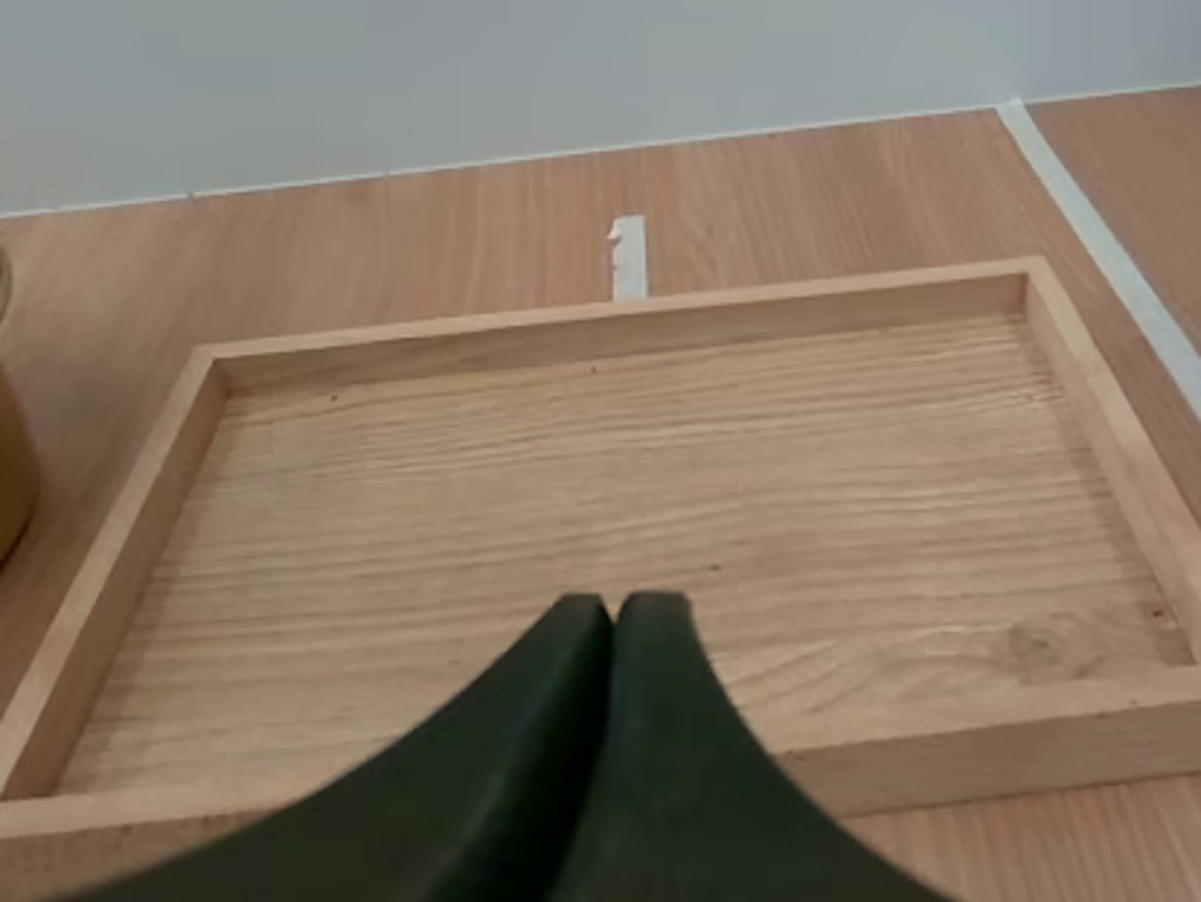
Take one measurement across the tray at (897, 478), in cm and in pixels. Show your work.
Physical span ~ 25.9 cm
Edge pixels: (49, 630), (1188, 509)
Apparent span = sqrt((1188 - 49)**2 + (630 - 509)**2) = 1145 px
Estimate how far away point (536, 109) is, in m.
0.461
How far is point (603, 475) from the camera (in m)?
0.303
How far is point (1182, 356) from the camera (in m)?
0.337
